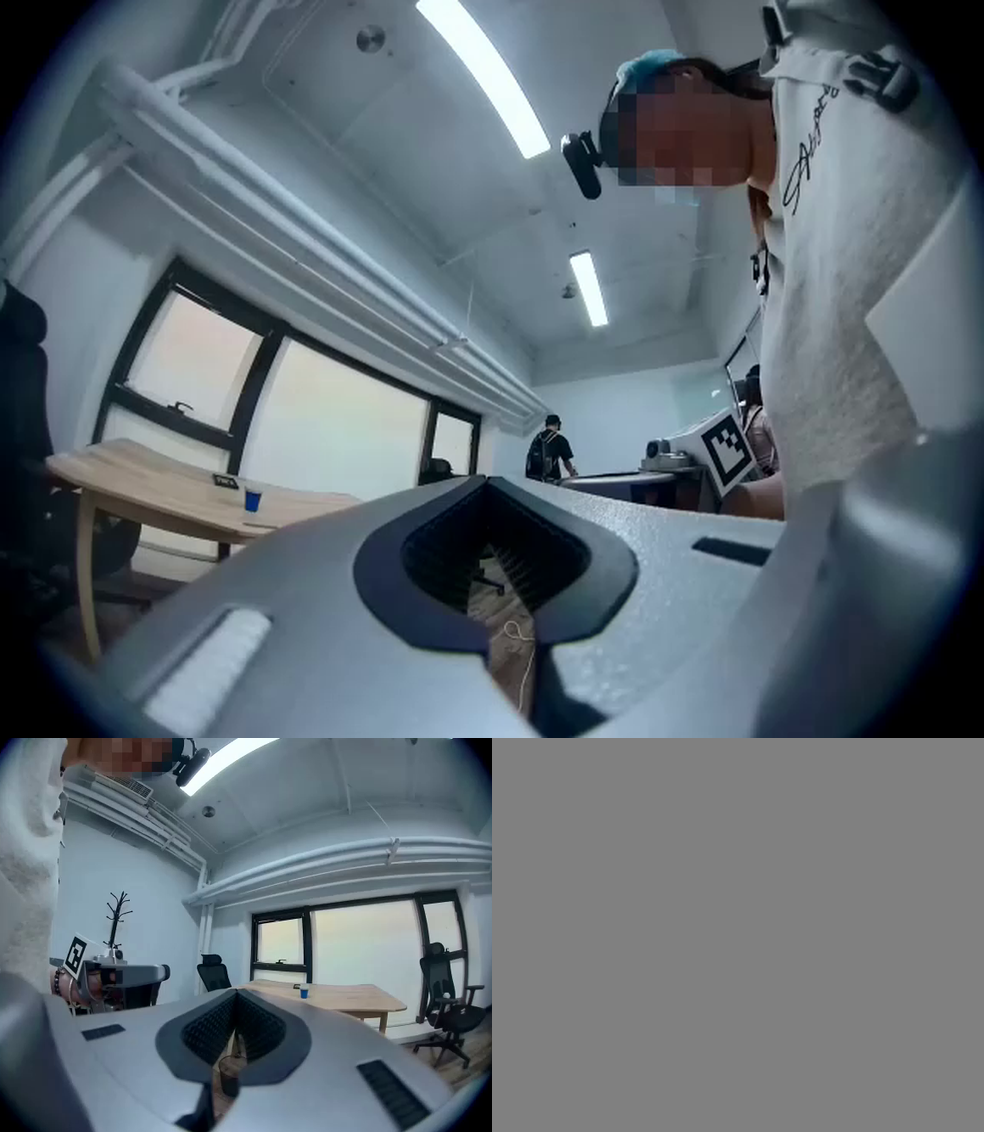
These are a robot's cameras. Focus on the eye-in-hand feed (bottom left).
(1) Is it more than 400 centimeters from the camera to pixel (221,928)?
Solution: no
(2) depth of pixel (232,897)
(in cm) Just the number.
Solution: 212.8
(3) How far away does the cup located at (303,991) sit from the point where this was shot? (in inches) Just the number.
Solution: 36.3
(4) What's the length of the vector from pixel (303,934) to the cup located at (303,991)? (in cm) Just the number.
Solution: 104.4
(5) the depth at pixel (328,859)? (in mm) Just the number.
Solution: 1111
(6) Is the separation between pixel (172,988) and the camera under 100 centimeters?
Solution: no
